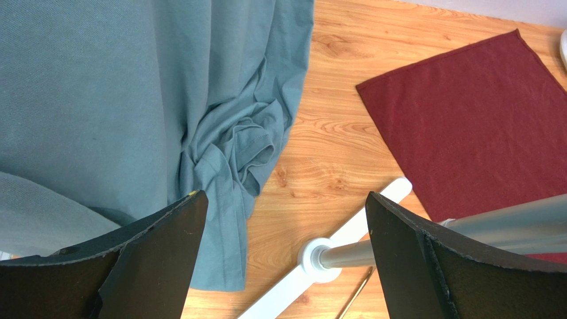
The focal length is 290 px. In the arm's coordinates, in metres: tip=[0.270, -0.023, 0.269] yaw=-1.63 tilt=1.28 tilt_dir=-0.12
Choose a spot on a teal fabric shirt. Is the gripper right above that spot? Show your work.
Teal fabric shirt: pixel (152, 85)
Spot straight below the gripper: (249, 250)
Gap right in the picture ≈ -0.087 m
Gap up in the picture ≈ 0.083 m
Picture right, in the arm's axes = (cos(yaw), sin(yaw)) = (cos(-1.63), sin(-1.63)) = (-0.059, -0.998)
Picture up, in the arm's axes = (-sin(yaw), cos(yaw)) = (0.998, -0.059)
Move = gap right · picture right + gap up · picture up = -0.087 · (-0.059, -0.998) + 0.083 · (0.998, -0.059) = (0.088, 0.082) m
New position = tip + move = (0.270, -0.023) + (0.088, 0.082) = (0.358, 0.059) m
Distance to move = √(0.088² + 0.082²) = 0.120 m
Lined up (within 0.02 m)? 0.120 ≥ 0.02, so no
